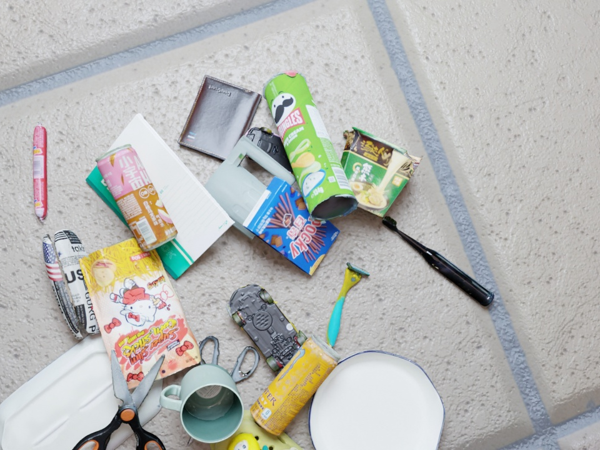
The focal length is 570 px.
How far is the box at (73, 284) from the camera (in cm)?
84.1
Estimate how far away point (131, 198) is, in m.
0.786
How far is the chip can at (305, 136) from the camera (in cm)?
83.5
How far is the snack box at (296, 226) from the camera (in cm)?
84.5
